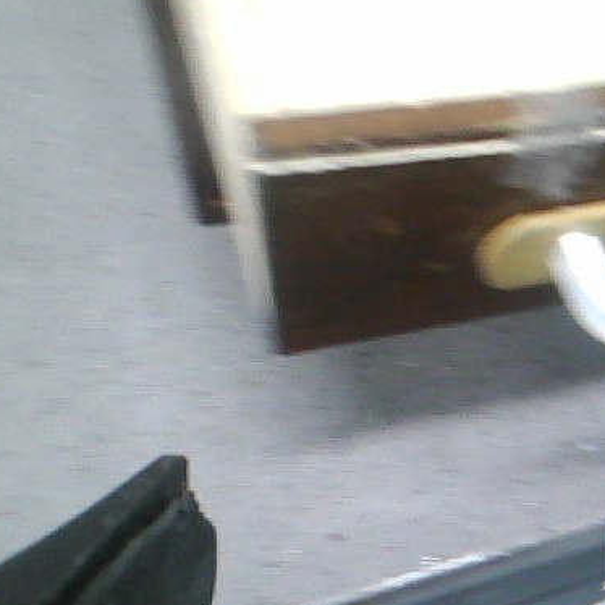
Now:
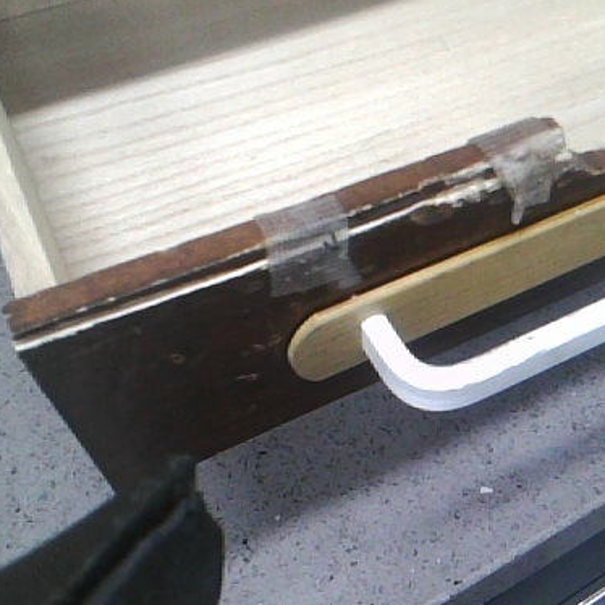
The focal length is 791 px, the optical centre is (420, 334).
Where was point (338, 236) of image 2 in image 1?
[585, 136]
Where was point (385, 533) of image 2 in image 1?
[478, 462]
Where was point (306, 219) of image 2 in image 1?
[562, 108]
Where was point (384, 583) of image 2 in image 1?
[471, 510]
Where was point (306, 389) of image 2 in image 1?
[479, 295]
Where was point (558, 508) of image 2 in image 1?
out of view
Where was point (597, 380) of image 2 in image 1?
out of view
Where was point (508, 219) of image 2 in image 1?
out of view
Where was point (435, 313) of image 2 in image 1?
out of view
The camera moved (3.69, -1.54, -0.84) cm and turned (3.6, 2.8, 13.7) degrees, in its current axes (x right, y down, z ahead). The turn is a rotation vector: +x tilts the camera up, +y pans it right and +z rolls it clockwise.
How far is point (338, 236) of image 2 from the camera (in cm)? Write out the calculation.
In image 1: (585, 136)
Lens distortion: small
Without the rotation = (585, 136) rotated by (-3.6, -2.8, -13.7) degrees = (499, 161)
Parallax in x = 499 - 338 = 161 px
Pixels from centre = 499 - 420 = 79 px
Depth = (focal length * move right - pixels from centre * move ahead) / parallax = (791 * 3.69 - 79 * (-0.84)) / 161 = (2918.79 - (-66.36)) / 161 = 2985.15 / 161 = 18.5 cm
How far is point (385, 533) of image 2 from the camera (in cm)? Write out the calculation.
In image 1: (478, 462)
Lens distortion: small
Without the rotation = (478, 462) rotated by (-3.6, -2.8, -13.7) degrees = (475, 500)
Parallax in x = 475 - 385 = 90 px
Pixels from centre = 475 - 420 = 55 px
Depth = (focal length * move right - pixels from centre * move ahead) / parallax = (791 * 3.69 - 55 * (-0.84)) / 90 = (2918.79 - (-46.2)) / 90 = 2964.99 / 90 = 32.9 cm
